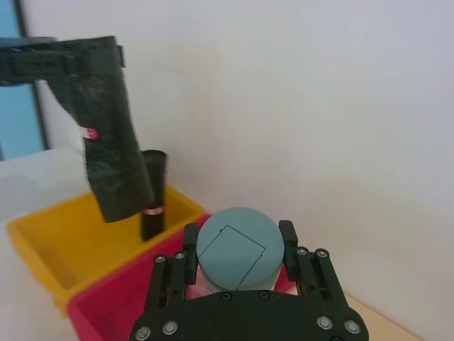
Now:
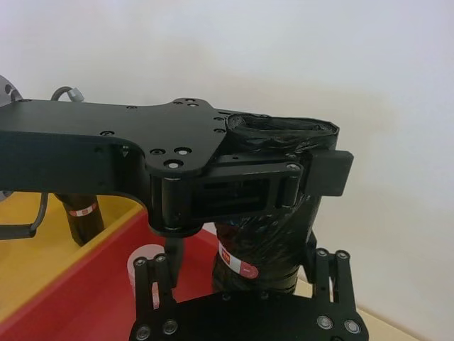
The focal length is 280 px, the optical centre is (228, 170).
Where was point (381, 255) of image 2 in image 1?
[423, 272]
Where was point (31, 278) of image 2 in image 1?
[105, 262]
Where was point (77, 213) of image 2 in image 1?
[150, 212]
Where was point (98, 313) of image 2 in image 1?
hidden
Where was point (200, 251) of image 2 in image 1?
hidden
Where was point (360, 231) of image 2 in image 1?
[402, 247]
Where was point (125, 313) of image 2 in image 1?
hidden
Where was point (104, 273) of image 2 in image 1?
hidden
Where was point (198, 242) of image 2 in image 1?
hidden
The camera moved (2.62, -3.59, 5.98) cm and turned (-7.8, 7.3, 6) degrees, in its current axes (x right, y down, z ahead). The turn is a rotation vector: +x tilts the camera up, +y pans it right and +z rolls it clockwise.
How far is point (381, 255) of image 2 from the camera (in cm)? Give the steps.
In image 1: (423, 272)
Lens distortion: small
Corrected for the turn = (423, 272) rotated by (7.8, -7.3, -6) degrees = (375, 208)
Parallax in y = 208 - 255 = -47 px
Pixels from centre = 208 - 170 = 38 px
Depth = (focal length * move down - pixels from centre * move ahead) / parallax = (280 * (-3.59) - 38 * 5.98) / (-47) = (-1005.2 - 227.24) / (-47) = -1232.44 / (-47) = 26.2 cm
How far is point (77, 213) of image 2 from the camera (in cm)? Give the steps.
In image 1: (150, 212)
Lens distortion: small
Corrected for the turn = (150, 212) rotated by (7.8, -7.3, -6) degrees = (114, 185)
Parallax in x = 114 - 77 = 37 px
Pixels from centre = 114 - 228 = -114 px
Depth = (focal length * move right - pixels from centre * move ahead) / parallax = (280 * 2.62 - (-114) * 5.98) / 37 = (733.6 - (-681.72)) / 37 = 1415.32 / 37 = 38.3 cm
